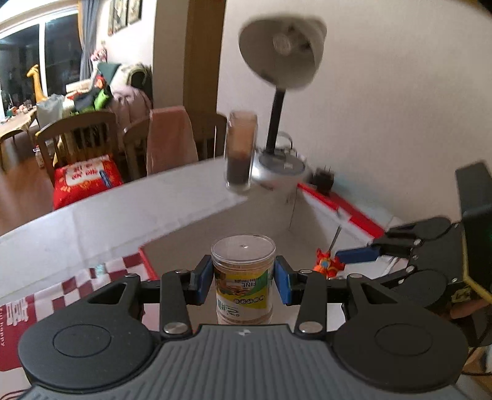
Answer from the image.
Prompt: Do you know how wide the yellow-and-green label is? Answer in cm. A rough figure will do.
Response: around 3 centimeters

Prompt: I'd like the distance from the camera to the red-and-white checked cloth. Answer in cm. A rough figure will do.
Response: around 31 centimeters

